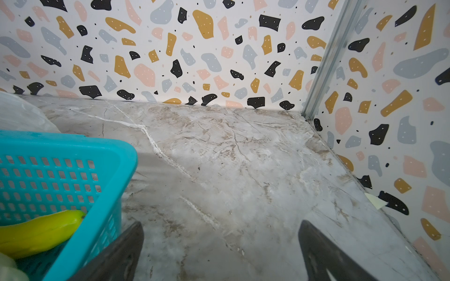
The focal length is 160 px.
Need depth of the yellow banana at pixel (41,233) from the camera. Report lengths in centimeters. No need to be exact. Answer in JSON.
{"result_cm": 15}
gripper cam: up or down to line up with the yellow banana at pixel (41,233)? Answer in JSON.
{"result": "down"}
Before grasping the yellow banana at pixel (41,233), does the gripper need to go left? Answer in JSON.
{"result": true}
